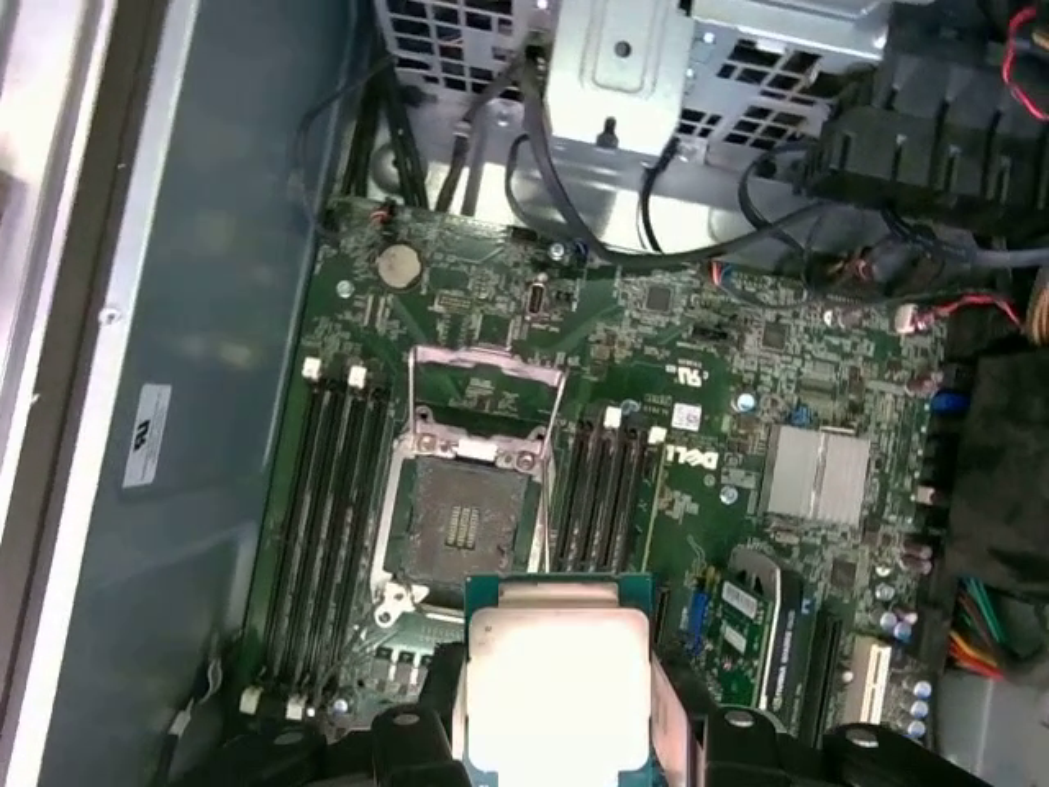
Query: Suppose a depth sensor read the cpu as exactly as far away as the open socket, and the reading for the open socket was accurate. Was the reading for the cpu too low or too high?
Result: too high
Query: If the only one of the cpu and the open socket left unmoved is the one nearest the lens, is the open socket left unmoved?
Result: no
